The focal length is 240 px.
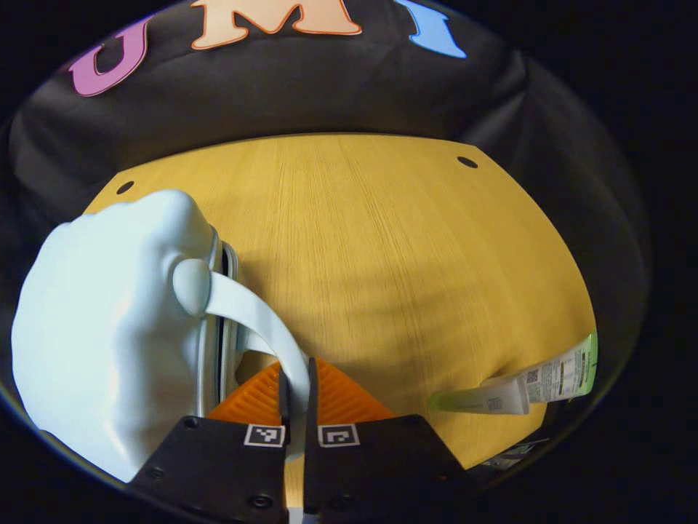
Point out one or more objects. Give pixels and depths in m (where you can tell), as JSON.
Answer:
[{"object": "wooden table", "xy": [390, 255], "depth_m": 0.277}, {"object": "skin care tube", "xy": [517, 386]}, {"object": "pale suitcase", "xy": [106, 335]}]

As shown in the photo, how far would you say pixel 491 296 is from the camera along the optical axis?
25.6 cm

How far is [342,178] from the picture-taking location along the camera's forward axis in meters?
0.369

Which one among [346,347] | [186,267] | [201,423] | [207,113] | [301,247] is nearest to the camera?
[201,423]

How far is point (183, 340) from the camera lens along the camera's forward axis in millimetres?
106

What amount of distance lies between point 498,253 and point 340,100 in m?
0.463

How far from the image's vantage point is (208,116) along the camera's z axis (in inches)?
13.67

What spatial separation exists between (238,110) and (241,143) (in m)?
0.102

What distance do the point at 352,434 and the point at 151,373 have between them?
11.1 cm

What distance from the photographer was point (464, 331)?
22.7 centimetres

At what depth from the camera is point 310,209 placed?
0.315m

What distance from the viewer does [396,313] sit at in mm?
233

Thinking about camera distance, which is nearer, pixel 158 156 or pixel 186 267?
pixel 186 267

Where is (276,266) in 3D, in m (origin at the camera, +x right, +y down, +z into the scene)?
(-0.081, 0.006, 0.252)

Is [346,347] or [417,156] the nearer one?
[346,347]

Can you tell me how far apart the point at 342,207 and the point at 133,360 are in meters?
0.309

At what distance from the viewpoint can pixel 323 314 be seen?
225 mm

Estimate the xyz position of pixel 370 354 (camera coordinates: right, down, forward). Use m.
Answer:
(0.024, 0.098, 0.204)
